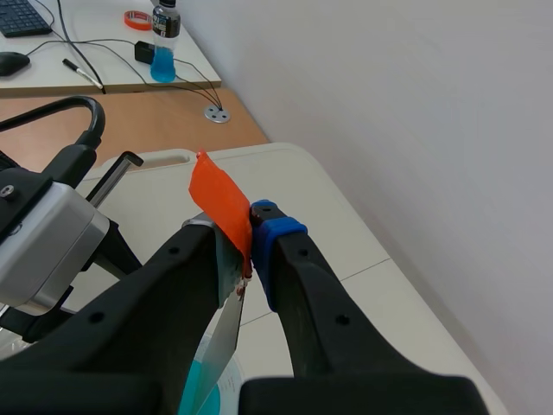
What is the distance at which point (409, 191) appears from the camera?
62.8 cm

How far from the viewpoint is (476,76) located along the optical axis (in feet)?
1.61

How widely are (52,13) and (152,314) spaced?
1260 mm

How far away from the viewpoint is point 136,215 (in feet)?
1.40

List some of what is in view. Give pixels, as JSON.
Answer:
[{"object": "orange handle", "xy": [218, 194]}]

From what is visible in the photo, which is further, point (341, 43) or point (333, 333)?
point (341, 43)

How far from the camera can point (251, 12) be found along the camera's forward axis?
2.888 feet

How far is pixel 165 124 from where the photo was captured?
85.9 centimetres

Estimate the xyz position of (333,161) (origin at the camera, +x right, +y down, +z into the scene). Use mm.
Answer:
(117, -100, 773)

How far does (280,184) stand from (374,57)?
1.005 ft

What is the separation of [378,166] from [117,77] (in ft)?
2.38

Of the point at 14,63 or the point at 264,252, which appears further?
the point at 14,63

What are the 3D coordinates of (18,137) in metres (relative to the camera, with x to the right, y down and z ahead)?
(-0.549, -0.142, 0.695)

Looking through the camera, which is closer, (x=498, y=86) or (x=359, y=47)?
(x=498, y=86)

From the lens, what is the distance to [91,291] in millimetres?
354

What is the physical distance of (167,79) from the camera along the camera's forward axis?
3.126 feet

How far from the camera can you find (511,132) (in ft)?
1.55

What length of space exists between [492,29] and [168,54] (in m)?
0.77
